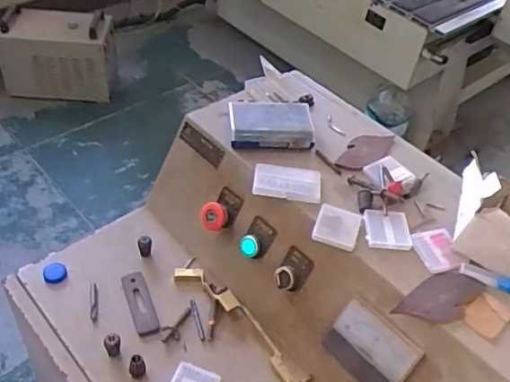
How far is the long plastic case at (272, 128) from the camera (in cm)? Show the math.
Opposite edges: (230, 125), (313, 126)
Physical size: about 12.1 cm
Size in pixels = sqrt((313 - 230)^2 + (126 - 125)^2) = 83 px
Focal length: about 530 px
Distance from the camera = focal length * physical size / size in pixels = 530 * 12.1 / 83 = 77.3 cm
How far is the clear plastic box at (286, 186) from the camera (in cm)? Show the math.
Opposite edges: (253, 178), (320, 187)
Physical size: about 9.0 cm
Size in pixels = sqrt((320 - 253)^2 + (187 - 178)^2) = 68 px
Distance from the camera = focal length * physical size / size in pixels = 530 * 9.0 / 68 = 70.1 cm
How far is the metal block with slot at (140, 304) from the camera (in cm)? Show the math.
Opposite edges: (130, 273), (150, 335)
Physical size: about 8.9 cm
Size in pixels = sqrt((150 - 130)^2 + (335 - 273)^2) = 65 px
Distance from the camera = focal length * physical size / size in pixels = 530 * 8.9 / 65 = 72.6 cm
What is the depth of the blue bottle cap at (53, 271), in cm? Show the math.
Opposite edges: (42, 273), (67, 273)
Physical size: about 3.5 cm
Size in pixels = 67 - 42 = 25 px
Distance from the camera = focal length * physical size / size in pixels = 530 * 3.5 / 25 = 74.2 cm
